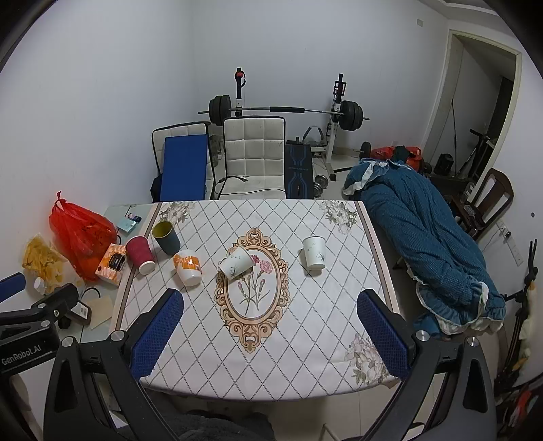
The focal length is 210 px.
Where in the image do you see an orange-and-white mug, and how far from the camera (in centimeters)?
(188,266), 55.1 centimeters

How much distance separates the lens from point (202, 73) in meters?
1.654

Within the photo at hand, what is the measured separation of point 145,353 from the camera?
65mm

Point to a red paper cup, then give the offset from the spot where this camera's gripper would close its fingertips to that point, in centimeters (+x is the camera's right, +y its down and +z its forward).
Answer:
(140, 254), offset (-40.5, 4.3, 43.9)

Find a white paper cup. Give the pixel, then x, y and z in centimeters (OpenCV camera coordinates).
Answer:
[236,262], at (-9.2, 9.3, 57.2)

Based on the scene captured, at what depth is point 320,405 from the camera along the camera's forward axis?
0.831 m

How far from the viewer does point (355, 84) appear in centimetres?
175.3

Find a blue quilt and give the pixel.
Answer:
(427, 237)

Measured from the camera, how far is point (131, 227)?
2.332 ft

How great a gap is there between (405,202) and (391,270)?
0.545 meters

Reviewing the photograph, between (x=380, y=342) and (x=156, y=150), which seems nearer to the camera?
(x=380, y=342)

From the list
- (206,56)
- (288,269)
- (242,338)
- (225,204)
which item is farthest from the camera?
(206,56)

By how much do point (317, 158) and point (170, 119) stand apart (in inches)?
66.65

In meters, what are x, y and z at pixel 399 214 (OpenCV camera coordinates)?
(0.936, -0.105, 1.299)

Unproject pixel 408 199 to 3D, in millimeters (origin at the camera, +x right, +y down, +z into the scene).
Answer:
(1101, -237, 1391)

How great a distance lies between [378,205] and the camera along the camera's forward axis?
1471 millimetres

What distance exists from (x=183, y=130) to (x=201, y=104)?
1.050 m

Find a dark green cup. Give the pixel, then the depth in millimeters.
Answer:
(166,237), 578 millimeters

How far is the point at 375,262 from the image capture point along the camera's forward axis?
2.088 ft

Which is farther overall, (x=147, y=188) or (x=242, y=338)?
(x=147, y=188)

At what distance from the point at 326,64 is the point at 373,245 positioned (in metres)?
1.989

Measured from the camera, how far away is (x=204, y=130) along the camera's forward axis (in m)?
1.183
